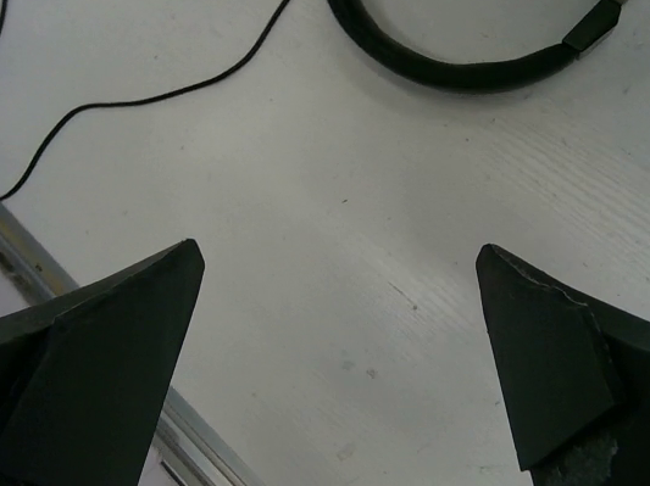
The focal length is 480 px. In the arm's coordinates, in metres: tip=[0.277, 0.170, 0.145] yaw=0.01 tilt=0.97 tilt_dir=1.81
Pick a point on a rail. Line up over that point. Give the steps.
Rail: at (17, 249)
Spot straight below the gripper: (417, 241)
Error right in the image: about -0.313 m
Error up in the image: about -0.013 m
Image right, in the arm's axes = (cos(yaw), sin(yaw)) = (cos(0.01), sin(0.01)) = (1.000, 0.010)
Image up, in the arm's axes = (-sin(yaw), cos(yaw)) = (-0.010, 1.000)
Move = error right * image right + error up * image up = -0.313 * (1.000, 0.010) + (-0.013) * (-0.010, 1.000) = (-0.313, -0.016) m
Target = tip + move = (0.277, 0.170) + (-0.313, -0.016) = (-0.036, 0.154) m
Distance to move = sqrt((-0.313)^2 + (-0.016)^2) = 0.313 m
Already lined up (within 0.02 m)? 0.313 >= 0.02, so no
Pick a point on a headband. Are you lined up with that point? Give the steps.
Headband: at (457, 74)
Spot straight below the gripper: (417, 241)
Error right in the image: about 0.026 m
Error up in the image: about 0.085 m
Image right, in the arm's axes = (cos(yaw), sin(yaw)) = (cos(0.01), sin(0.01)) = (1.000, 0.010)
Image up, in the arm's axes = (-sin(yaw), cos(yaw)) = (-0.010, 1.000)
Move = error right * image right + error up * image up = 0.026 * (1.000, 0.010) + 0.085 * (-0.010, 1.000) = (0.025, 0.085) m
Target = tip + move = (0.277, 0.170) + (0.025, 0.085) = (0.302, 0.255) m
Distance to move = sqrt(0.025^2 + 0.085^2) = 0.089 m
Lined up (within 0.02 m)? 0.089 >= 0.02, so no
